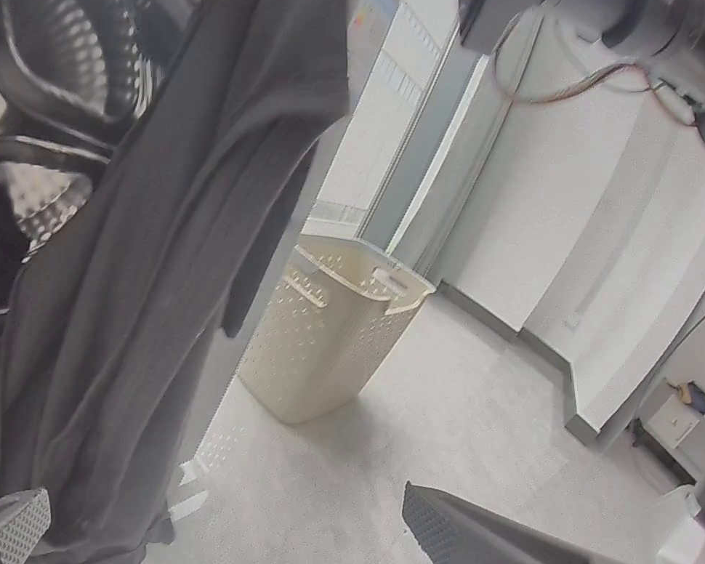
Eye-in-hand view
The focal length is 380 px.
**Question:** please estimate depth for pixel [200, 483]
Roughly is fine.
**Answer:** Its depth is about 0.53m.

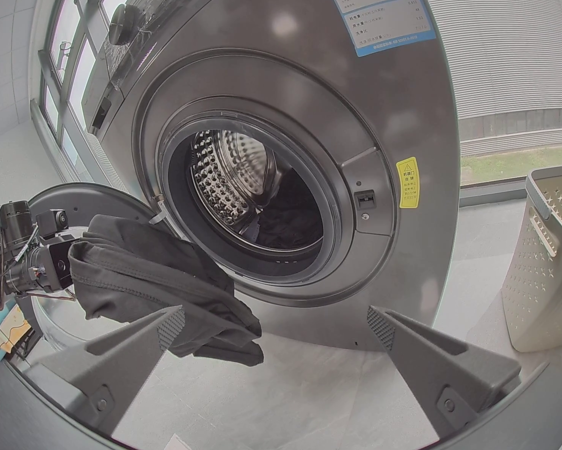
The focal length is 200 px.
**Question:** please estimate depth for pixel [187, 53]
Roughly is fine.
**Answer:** Its depth is about 0.15m.

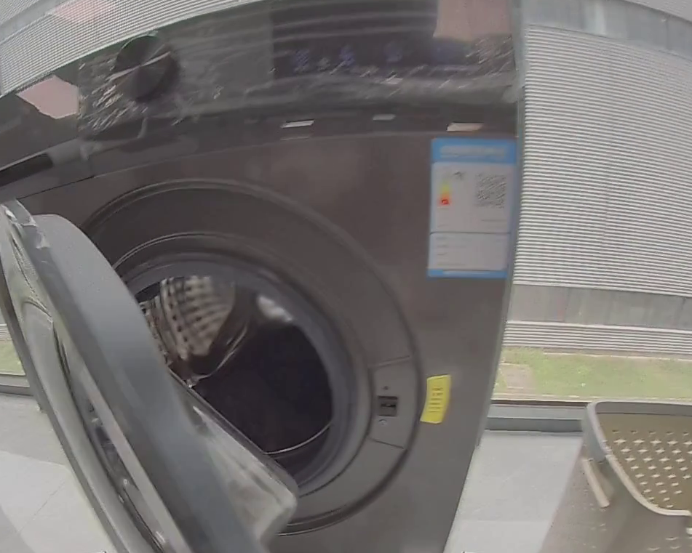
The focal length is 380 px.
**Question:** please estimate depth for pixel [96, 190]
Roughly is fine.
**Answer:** Its depth is about 0.32m.

